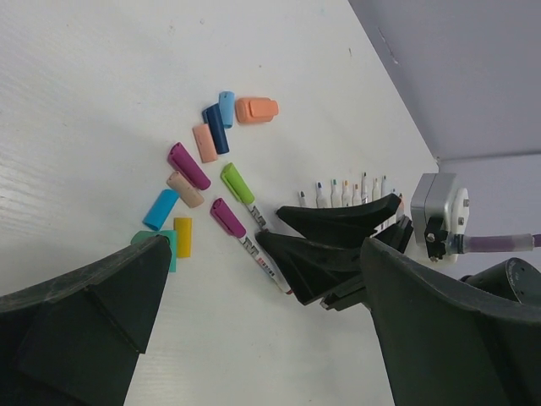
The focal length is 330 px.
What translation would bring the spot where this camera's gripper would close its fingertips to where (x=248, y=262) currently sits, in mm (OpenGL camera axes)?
(-19, -37, -166)

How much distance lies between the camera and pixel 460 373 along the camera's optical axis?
7.0cm

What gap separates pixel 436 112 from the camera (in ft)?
2.548

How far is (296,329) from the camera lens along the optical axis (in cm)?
37.4

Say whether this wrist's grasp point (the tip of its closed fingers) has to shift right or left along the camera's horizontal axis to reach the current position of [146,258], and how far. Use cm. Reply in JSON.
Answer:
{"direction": "left", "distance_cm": 4.4}

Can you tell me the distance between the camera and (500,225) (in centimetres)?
83.7

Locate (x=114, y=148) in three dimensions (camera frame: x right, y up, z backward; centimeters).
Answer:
(-10.5, 3.8, -21.6)

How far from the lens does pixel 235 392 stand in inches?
11.76

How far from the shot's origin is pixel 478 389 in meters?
0.067

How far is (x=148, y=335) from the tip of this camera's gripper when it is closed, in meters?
0.060

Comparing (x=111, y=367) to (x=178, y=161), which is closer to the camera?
(x=111, y=367)

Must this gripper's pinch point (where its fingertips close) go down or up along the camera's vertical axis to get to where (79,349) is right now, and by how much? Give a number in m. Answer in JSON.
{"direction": "down", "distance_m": 0.021}

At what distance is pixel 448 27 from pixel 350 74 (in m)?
0.219

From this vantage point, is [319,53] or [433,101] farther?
[433,101]

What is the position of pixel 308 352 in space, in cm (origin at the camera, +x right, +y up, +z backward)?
(4.2, -17.4, -39.4)

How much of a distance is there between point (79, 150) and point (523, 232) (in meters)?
0.949

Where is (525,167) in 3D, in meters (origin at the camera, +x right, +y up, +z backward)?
(0.650, 0.099, -0.846)

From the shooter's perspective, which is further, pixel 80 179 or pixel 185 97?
pixel 185 97

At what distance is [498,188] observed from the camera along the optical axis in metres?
0.869

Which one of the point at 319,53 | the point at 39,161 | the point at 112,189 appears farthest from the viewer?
the point at 319,53

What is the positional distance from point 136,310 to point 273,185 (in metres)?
0.241

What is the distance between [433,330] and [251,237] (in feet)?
0.805

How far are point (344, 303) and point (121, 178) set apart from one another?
206 mm

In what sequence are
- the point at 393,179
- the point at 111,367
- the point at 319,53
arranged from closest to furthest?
the point at 111,367 < the point at 319,53 < the point at 393,179

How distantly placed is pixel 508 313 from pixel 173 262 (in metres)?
0.213

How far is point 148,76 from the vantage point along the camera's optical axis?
236 millimetres

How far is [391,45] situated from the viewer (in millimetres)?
617
